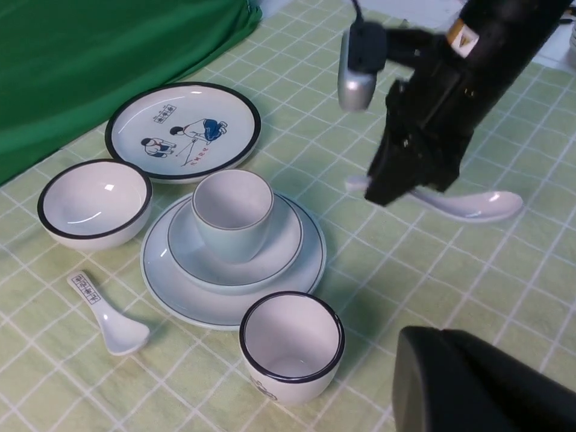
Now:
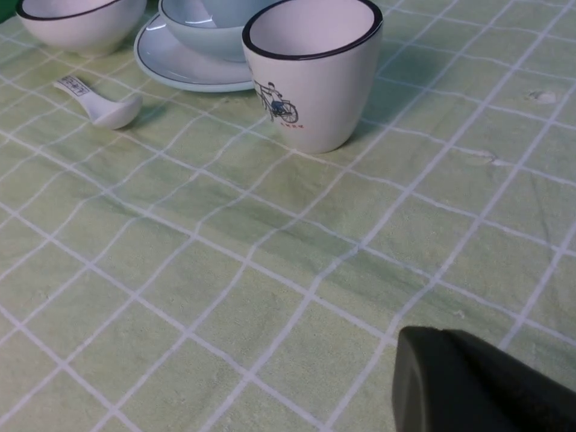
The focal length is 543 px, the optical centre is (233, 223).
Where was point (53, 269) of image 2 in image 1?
out of view
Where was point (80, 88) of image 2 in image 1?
[92, 295]
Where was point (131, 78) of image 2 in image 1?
[135, 281]
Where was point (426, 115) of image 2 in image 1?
[371, 375]
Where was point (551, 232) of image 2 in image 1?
out of view
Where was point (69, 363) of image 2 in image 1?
out of view
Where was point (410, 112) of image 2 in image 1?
[360, 370]
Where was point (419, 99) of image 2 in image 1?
[367, 355]
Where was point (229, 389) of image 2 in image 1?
out of view
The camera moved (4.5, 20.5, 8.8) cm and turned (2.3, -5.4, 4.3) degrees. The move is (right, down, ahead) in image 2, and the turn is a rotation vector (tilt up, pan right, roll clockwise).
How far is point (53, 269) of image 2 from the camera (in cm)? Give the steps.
Match in image 1: out of view, so can't triangulate
Depth by eye ≈ 31.1 cm
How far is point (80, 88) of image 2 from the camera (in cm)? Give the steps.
Match in image 1: (92, 295)
Lens distortion: small
Corrected for the turn = (92, 295) rotated by (-2.3, 5.4, -4.3) degrees = (151, 324)
Shift in y = 324 − 88 = 236 px
Pixels from centre = 324 − 223 = 101 px
Depth = (focal length × move down − pixels from centre × move ahead) ÷ shift = (543 × 20.5 − 101 × 8.8) ÷ 236 = (11131.5 − 888.8) ÷ 236 = 10242.7 ÷ 236 = 43.4 cm
